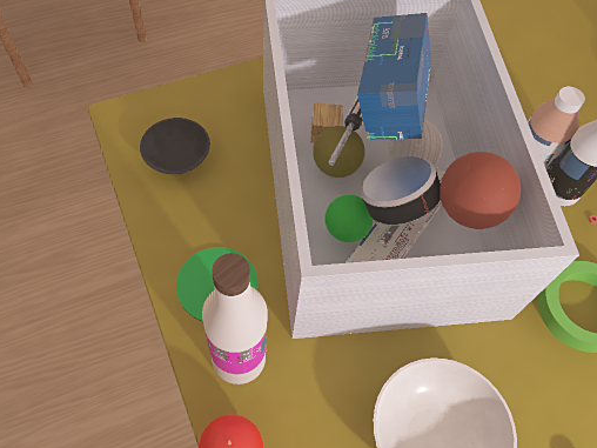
**What distance is the box seen at (396, 78) from the camera at? Round it. Tell me briefly.**
Around 0.63 m.

**How far is the screwdriver seen at (351, 125) from me, looking through this camera? Round it. Tell me briefly.**
0.74 m, roughly.

**If you measured from the camera, how much farther would point (46, 327) be than point (386, 124)? Round it. Tell me briefly.**
Roughly 0.76 m.

**Is the camera closer to point (545, 52) than to the bottle seen at (589, 154)? True or false?**
False.

